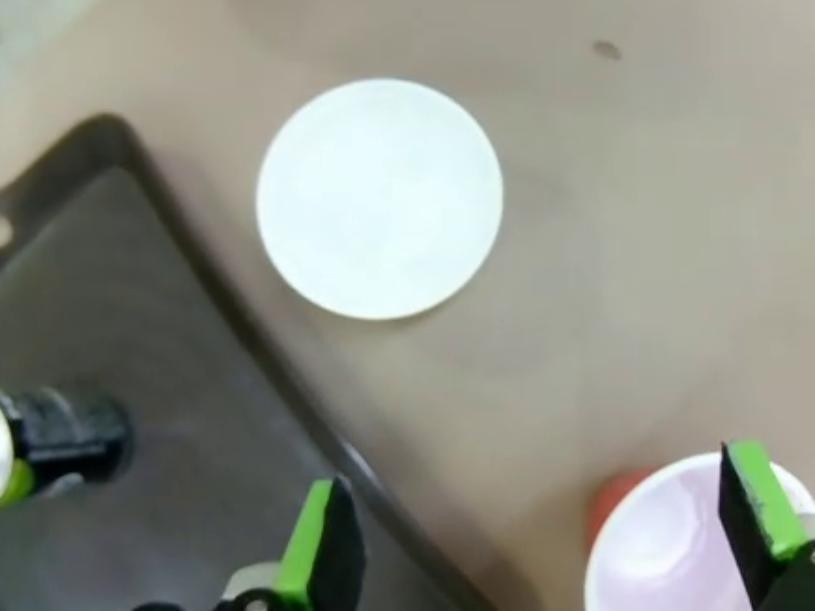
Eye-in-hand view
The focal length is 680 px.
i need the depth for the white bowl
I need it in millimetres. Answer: Its depth is about 303 millimeters.
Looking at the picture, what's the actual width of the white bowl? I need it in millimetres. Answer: Looks like 112 millimeters.
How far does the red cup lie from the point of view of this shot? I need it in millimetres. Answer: Maybe 297 millimeters.
